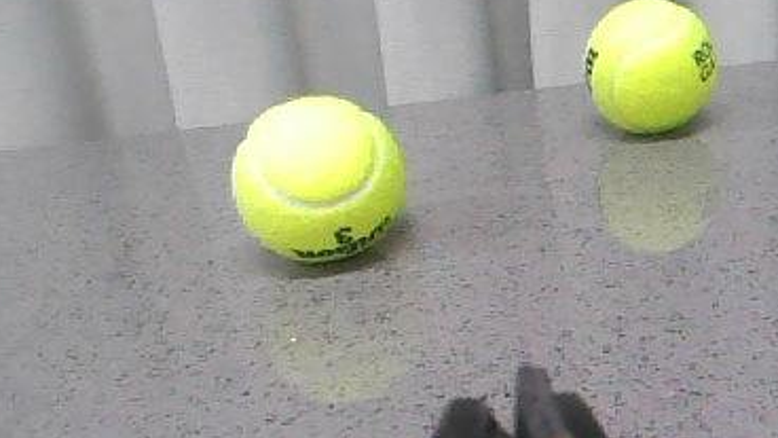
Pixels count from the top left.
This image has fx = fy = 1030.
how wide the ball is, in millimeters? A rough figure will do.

Around 72 mm

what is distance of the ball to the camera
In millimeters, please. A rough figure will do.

Around 412 mm

